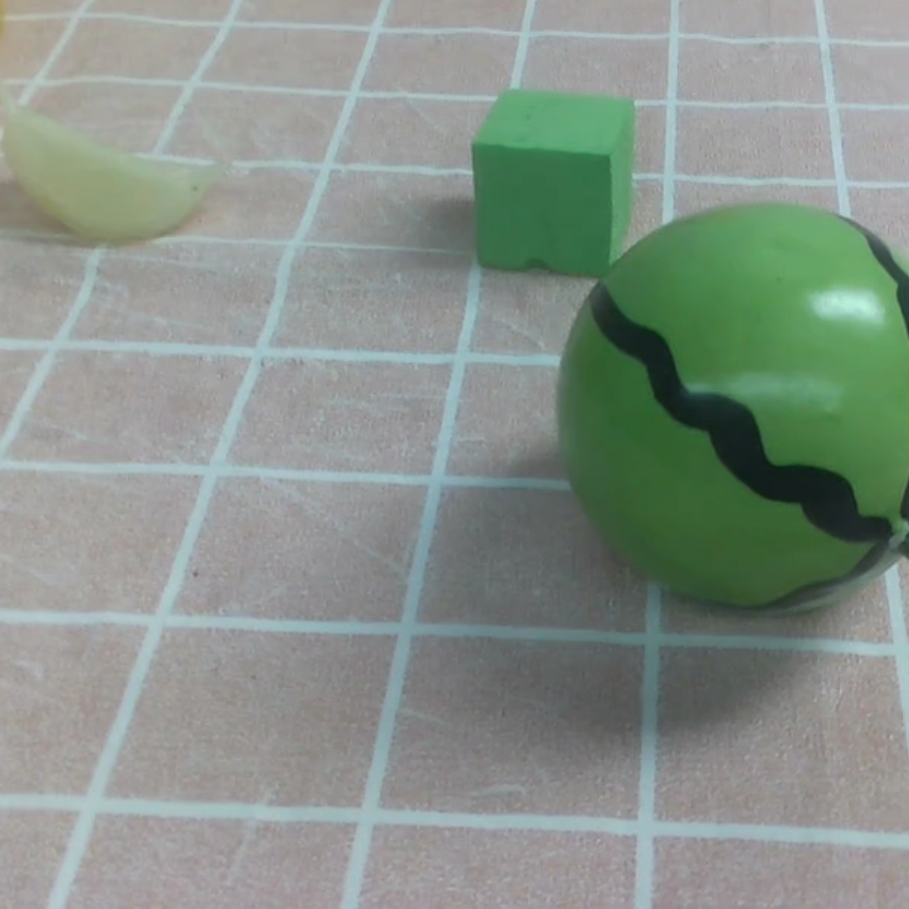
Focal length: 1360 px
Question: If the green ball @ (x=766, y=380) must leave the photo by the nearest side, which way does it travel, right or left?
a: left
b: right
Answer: b

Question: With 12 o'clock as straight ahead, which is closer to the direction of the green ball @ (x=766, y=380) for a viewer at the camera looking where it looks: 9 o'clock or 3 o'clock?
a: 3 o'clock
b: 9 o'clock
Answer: a

